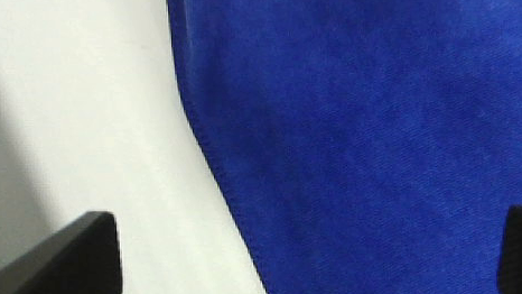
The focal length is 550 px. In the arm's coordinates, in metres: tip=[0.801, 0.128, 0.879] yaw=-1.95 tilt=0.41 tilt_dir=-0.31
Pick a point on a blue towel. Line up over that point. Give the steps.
Blue towel: pixel (421, 44)
Going straight down, the gripper lands at: (311, 181)
Error right in the image: about 0.053 m
Error up in the image: about 0.069 m
Image right, in the arm's axes = (cos(yaw), sin(yaw)) = (cos(-1.95), sin(-1.95)) = (-0.370, -0.929)
Image up, in the arm's axes = (-sin(yaw), cos(yaw)) = (0.929, -0.370)
Move = error right * image right + error up * image up = 0.053 * (-0.370, -0.929) + 0.069 * (0.929, -0.370) = (0.044, -0.075) m
New position = tip + move = (0.801, 0.128) + (0.044, -0.075) = (0.845, 0.053) m
Length of the move = sqrt(0.044^2 + (-0.075)^2) = 0.087 m
Lined up to begin with (within 0.02 m)? 0.087 >= 0.02, so no
